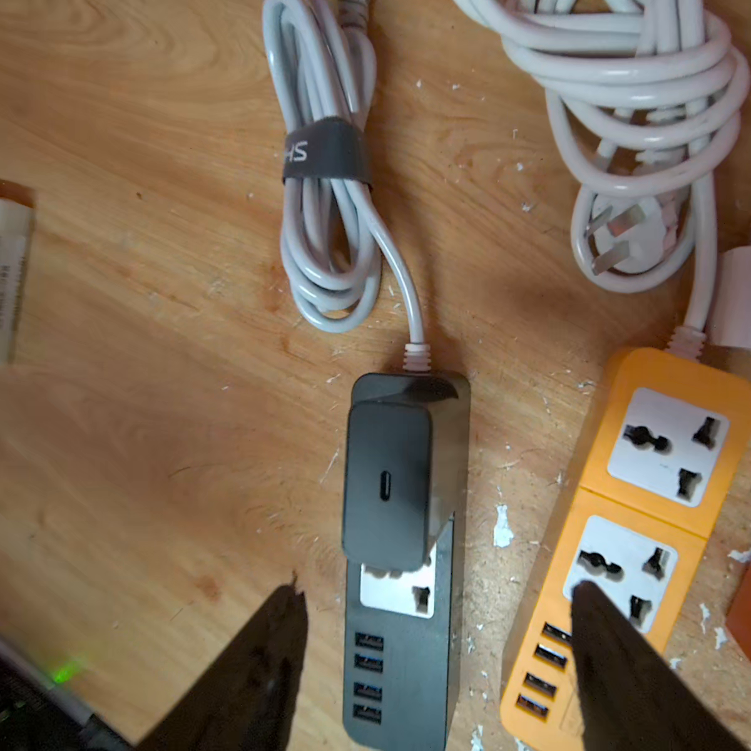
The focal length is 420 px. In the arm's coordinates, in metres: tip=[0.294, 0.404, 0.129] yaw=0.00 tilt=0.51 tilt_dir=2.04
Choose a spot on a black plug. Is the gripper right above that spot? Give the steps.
Black plug: at (386, 487)
Where the gripper would land: (494, 478)
Error right in the picture ~ -0.024 m
Error up in the picture ~ 0.015 m, after correcting for the viewing angle (in raw pixels, the point is below the landing spot)
Picture right, in the arm's axes = (cos(yaw), sin(yaw)) = (cos(0.00), sin(0.00)) = (1.000, 0.000)
Picture up, in the arm's axes = (-sin(yaw), cos(yaw)) = (0.000, 1.000)
Move = error right * picture right + error up * picture up = -0.024 * (1.000, 0.000) + 0.015 * (0.000, 1.000) = (-0.024, 0.015) m
New position = tip + move = (0.294, 0.404) + (-0.024, 0.015) = (0.270, 0.419) m
Distance to move = sqrt((-0.024)**2 + 0.015**2) = 0.028 m
Lined up (within 0.02 m)? 0.028 >= 0.02, so no
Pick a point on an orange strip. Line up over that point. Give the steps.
Orange strip: at (679, 370)
Where the gripper would land: (494, 478)
Error right in the picture ~ 0.071 m
Error up in the picture ~ 0.050 m
Picture right, in the arm's axes = (cos(yaw), sin(yaw)) = (cos(0.00), sin(0.00)) = (1.000, 0.000)
Picture up, in the arm's axes = (-sin(yaw), cos(yaw)) = (0.000, 1.000)
Move = error right * picture right + error up * picture up = 0.071 * (1.000, 0.000) + 0.050 * (0.000, 1.000) = (0.071, 0.050) m
New position = tip + move = (0.294, 0.404) + (0.071, 0.050) = (0.365, 0.454) m
Distance to move = sqrt(0.071**2 + 0.050**2) = 0.087 m
Lined up before moving (within 0.02 m)? 0.087 >= 0.02, so no
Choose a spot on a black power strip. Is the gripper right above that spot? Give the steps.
Black power strip: at (400, 676)
Where the gripper would land: (494, 478)
Error right in the picture ~ -0.036 m
Error up in the picture ~ -0.077 m
Picture right, in the arm's axes = (cos(yaw), sin(yaw)) = (cos(0.00), sin(0.00)) = (1.000, 0.000)
Picture up, in the arm's axes = (-sin(yaw), cos(yaw)) = (0.000, 1.000)
Move = error right * picture right + error up * picture up = -0.036 * (1.000, 0.000) + (-0.077) * (0.000, 1.000) = (-0.036, -0.077) m
New position = tip + move = (0.294, 0.404) + (-0.036, -0.077) = (0.258, 0.327) m
Distance to move = sqrt((-0.036)**2 + (-0.077)**2) = 0.085 m
Lined up (within 0.02 m)? 0.085 >= 0.02, so no
